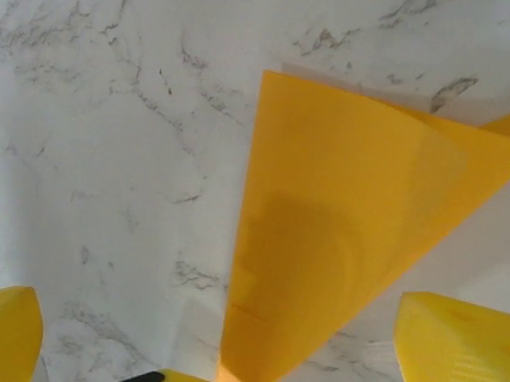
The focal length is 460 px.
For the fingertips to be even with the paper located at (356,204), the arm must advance 6 cm.
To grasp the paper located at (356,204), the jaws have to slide right.
